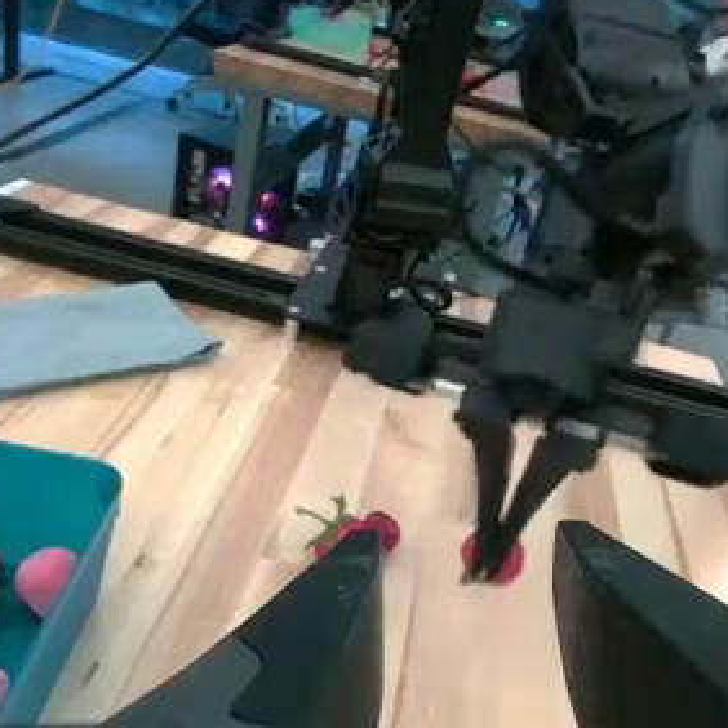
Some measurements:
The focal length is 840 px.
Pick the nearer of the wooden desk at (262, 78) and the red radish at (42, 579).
the red radish
